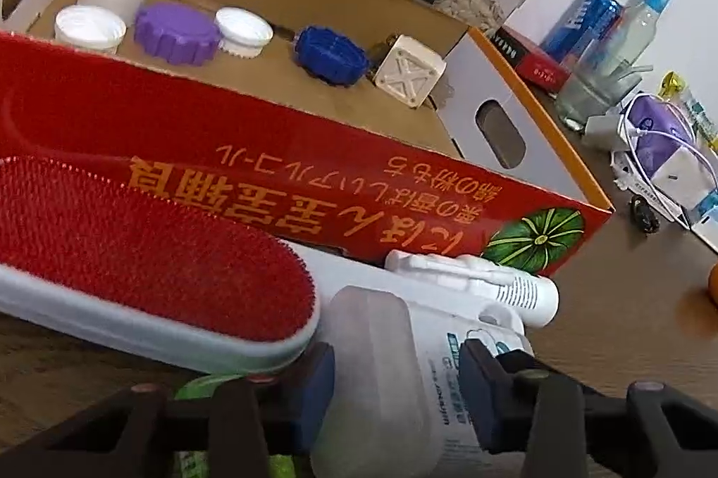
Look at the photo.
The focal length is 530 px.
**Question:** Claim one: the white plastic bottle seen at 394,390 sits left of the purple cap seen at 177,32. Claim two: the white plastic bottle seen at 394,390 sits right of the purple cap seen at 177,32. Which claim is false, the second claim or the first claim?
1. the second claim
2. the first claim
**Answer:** 2. the first claim

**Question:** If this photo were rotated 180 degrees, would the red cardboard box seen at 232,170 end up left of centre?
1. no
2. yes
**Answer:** 1. no

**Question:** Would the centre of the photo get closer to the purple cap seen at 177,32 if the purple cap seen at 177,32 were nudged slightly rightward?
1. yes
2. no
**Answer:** 1. yes

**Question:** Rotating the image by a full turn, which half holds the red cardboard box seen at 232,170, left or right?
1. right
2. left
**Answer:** 2. left

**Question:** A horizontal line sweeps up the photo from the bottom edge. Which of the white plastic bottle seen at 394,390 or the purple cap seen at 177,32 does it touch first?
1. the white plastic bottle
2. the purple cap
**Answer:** 1. the white plastic bottle

